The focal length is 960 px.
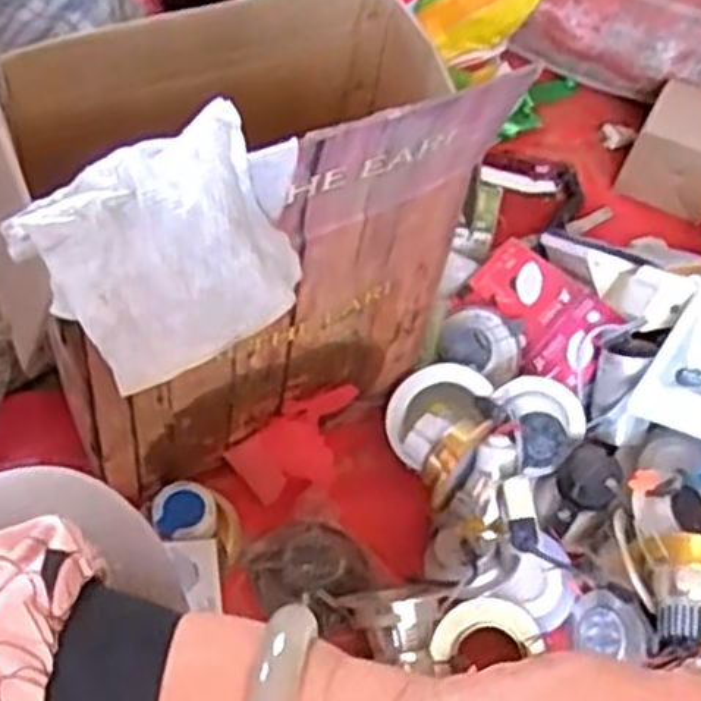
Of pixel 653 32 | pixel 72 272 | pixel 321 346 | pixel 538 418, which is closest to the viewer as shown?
pixel 72 272

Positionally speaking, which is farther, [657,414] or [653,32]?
[653,32]

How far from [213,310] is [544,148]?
822 mm

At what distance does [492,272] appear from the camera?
1.009 meters

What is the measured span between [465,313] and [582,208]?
0.289m

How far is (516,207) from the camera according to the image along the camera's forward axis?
1.140 metres

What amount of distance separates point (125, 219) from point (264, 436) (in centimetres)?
39.2

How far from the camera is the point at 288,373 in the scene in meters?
0.776

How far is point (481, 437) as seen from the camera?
855 millimetres

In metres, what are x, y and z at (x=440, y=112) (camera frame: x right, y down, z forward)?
(0.054, -0.143, 0.580)

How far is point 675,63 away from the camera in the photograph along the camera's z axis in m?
1.185

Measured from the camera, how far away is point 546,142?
122.8 cm

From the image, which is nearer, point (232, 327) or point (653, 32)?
point (232, 327)

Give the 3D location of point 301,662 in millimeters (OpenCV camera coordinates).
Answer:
(-15, 92, 284)

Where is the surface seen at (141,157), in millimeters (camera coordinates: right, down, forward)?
(-112, -103, 509)

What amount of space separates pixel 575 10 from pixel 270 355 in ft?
2.329

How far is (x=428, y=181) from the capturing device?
0.657 metres

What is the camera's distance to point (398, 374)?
90.3 cm

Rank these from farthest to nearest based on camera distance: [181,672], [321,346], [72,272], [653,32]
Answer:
[653,32] > [321,346] > [72,272] > [181,672]

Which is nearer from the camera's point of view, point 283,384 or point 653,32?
point 283,384

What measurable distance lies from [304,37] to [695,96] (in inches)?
23.65

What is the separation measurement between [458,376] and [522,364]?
0.291 feet

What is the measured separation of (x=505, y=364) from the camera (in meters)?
0.964
